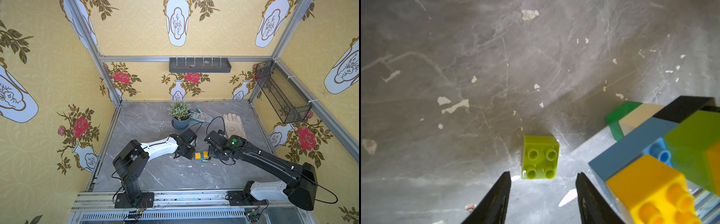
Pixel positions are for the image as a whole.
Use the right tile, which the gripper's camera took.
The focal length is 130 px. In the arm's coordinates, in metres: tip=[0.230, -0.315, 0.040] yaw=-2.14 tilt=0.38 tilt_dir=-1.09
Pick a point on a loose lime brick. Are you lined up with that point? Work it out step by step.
Loose lime brick: pixel (541, 157)
Going straight down, the gripper lands at: (537, 169)
Gap right in the image ~ 0.002 m
Gap up in the image ~ 0.010 m
Image right, in the arm's axes = (cos(yaw), sin(yaw)) = (cos(-2.14), sin(-2.14)) = (-0.539, -0.842)
Image up, in the arm's axes = (-sin(yaw), cos(yaw)) = (0.842, -0.539)
Move = gap right * image right + gap up * image up = 0.002 * (-0.539, -0.842) + 0.010 * (0.842, -0.539) = (0.007, -0.007) m
Target = tip + move = (0.230, -0.315) + (0.007, -0.007) = (0.237, -0.322) m
Length of the move = sqrt(0.007**2 + (-0.007)**2) = 0.010 m
Lined up (within 0.02 m)? 0.010 < 0.02, so yes
